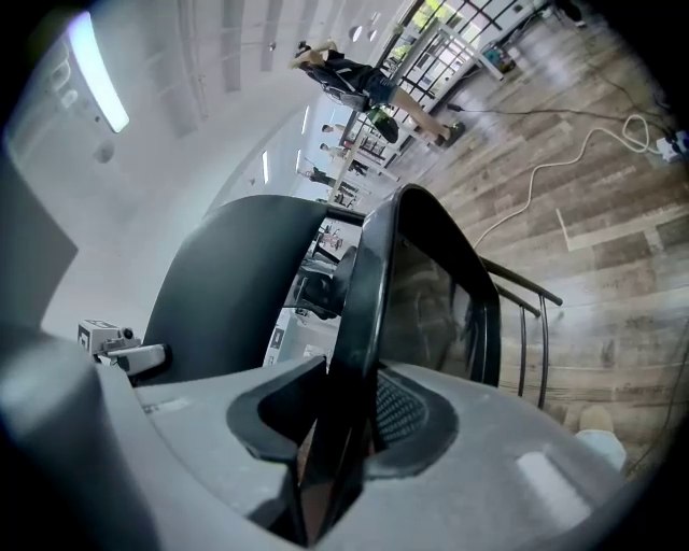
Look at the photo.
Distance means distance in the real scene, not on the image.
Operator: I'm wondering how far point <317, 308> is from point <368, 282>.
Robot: 107.9 centimetres
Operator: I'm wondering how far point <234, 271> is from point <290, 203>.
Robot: 12.5 centimetres
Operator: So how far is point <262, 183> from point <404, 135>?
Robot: 417.7 centimetres
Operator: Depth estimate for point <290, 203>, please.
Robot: 22.2 centimetres
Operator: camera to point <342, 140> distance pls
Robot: 255.5 centimetres
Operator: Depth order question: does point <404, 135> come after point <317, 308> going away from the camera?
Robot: yes
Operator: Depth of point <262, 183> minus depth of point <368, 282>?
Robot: 413.7 centimetres
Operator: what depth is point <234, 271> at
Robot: 19.2 centimetres
